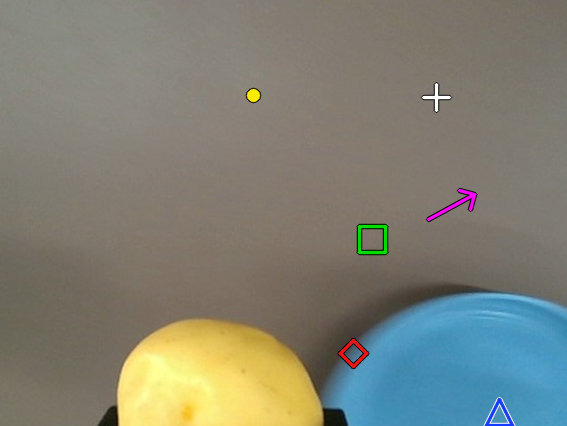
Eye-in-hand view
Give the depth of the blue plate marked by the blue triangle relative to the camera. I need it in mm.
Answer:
339 mm.
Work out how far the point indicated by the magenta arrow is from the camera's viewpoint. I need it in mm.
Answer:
337 mm.
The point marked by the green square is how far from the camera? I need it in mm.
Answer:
342 mm.
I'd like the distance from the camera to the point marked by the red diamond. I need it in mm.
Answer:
338 mm.
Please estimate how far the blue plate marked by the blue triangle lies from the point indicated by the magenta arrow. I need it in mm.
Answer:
143 mm.
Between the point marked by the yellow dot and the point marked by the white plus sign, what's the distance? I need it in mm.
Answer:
114 mm.
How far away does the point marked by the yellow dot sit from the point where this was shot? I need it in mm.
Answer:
339 mm.
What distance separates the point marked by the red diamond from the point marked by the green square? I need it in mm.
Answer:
75 mm.
